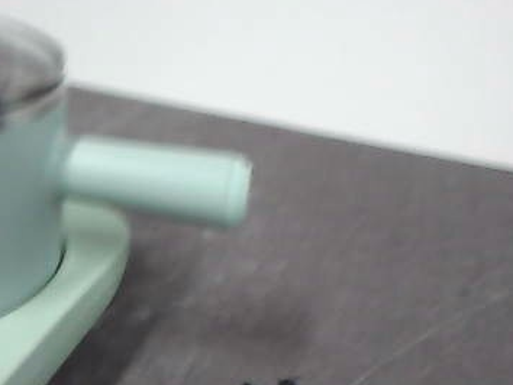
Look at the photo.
(1) Is the gripper opening of 7 centimeters too narrow to fit around the side handle?
Solution: no
(2) which way would the side handle have to go, left or right, to be in the middle of the frame horizontally?
Solution: right
